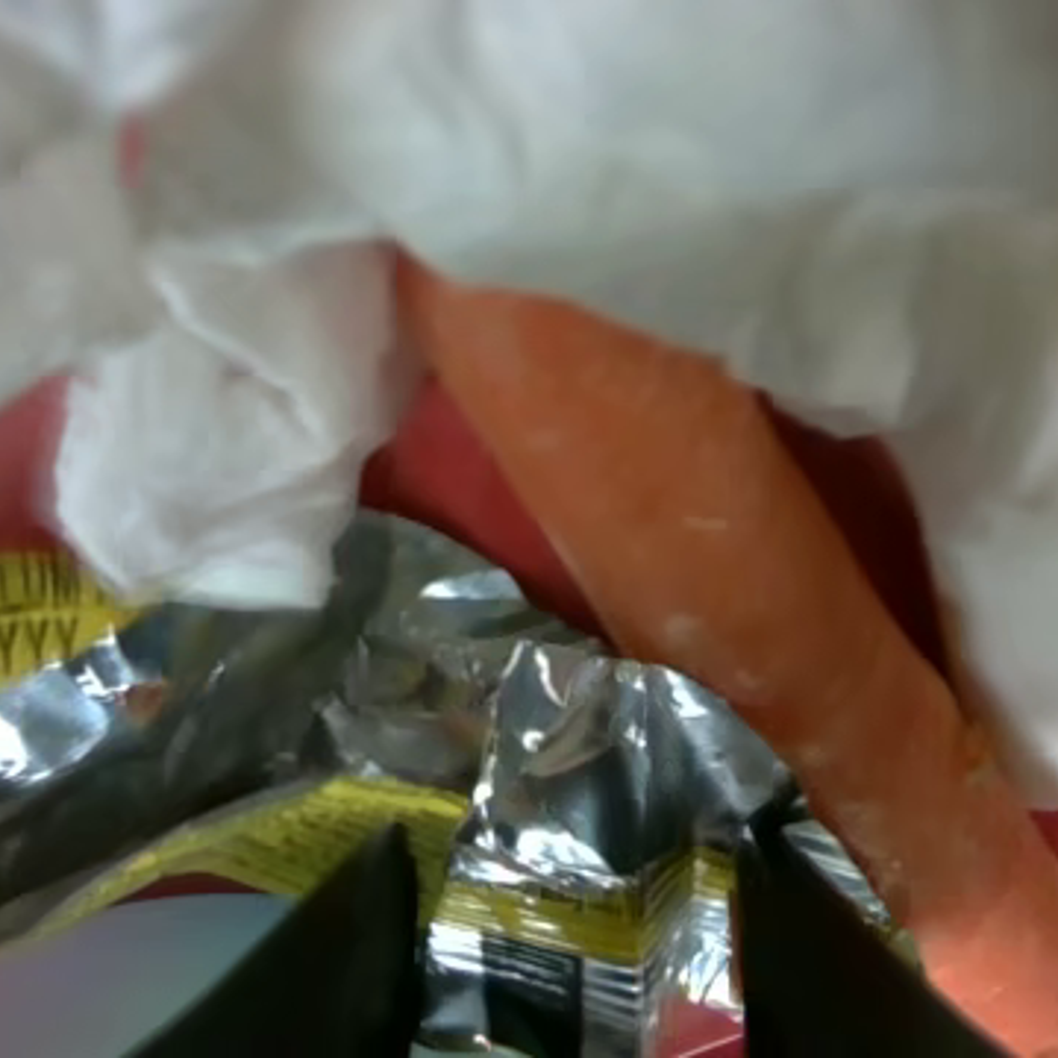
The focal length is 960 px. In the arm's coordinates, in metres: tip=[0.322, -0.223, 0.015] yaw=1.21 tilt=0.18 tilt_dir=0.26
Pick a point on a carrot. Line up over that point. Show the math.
Carrot: pixel (653, 474)
Spot straight below the gripper: (576, 869)
Gap right in the image: about 0.005 m
Gap up in the image: about 0.046 m
Image right, in the arm's axes = (cos(yaw), sin(yaw)) = (cos(1.21), sin(1.21)) = (0.353, 0.936)
Image up, in the arm's axes = (-sin(yaw), cos(yaw)) = (-0.936, 0.353)
Move = gap right * image right + gap up * image up = 0.005 * (0.353, 0.936) + 0.046 * (-0.936, 0.353) = (-0.041, 0.021) m
Target = tip + move = (0.322, -0.223) + (-0.041, 0.021) = (0.281, -0.202) m
Length of the move = sqrt((-0.041)^2 + 0.021^2) = 0.046 m
Lined up before moving (within 0.02 m)? 0.046 >= 0.02, so no
